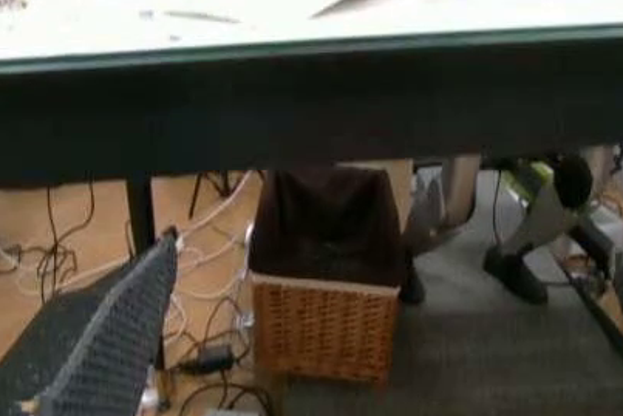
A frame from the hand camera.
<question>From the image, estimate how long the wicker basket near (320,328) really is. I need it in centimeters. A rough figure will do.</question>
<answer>28 centimetres.</answer>
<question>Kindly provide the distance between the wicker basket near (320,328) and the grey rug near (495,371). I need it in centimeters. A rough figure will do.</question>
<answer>40 centimetres.</answer>
